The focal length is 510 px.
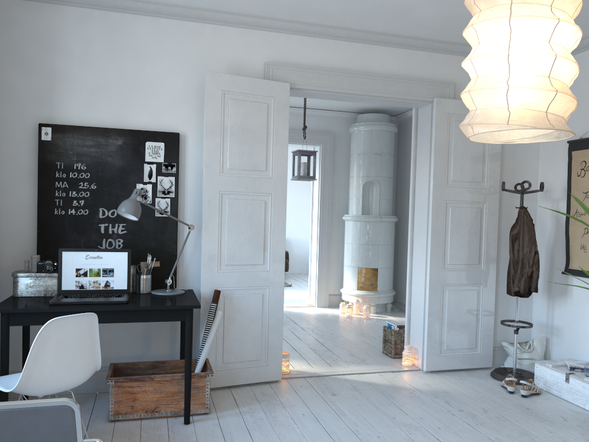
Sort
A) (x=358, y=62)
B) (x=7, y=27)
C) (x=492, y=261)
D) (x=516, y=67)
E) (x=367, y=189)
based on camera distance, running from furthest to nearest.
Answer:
(x=367, y=189), (x=492, y=261), (x=358, y=62), (x=7, y=27), (x=516, y=67)

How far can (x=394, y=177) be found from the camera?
7.64 m

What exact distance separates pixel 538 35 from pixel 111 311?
2617mm

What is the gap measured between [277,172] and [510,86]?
2621 millimetres

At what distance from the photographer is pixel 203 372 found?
131 inches

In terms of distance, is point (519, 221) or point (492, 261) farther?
point (492, 261)

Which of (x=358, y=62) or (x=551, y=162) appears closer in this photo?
(x=358, y=62)

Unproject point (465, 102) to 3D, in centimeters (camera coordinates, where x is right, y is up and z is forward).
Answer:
(55, 41, 163)

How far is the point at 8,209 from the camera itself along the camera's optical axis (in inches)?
139

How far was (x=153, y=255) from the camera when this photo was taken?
375 centimetres

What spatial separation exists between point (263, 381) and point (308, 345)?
1.28 metres

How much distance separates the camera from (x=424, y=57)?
4.34 m

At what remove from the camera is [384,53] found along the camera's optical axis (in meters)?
4.24

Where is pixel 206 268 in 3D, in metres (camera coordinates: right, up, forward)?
(-0.64, -0.28, 3.75)

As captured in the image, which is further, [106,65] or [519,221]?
[519,221]

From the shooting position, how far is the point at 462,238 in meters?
4.42

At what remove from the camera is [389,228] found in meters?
6.98

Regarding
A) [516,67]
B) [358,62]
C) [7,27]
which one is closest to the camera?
[516,67]

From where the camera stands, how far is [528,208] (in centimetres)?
469

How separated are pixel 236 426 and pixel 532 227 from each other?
9.14 ft

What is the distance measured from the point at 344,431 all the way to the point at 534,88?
241 centimetres

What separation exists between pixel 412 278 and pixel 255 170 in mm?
1825

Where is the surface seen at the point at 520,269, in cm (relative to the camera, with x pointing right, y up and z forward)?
(185, -32, 417)
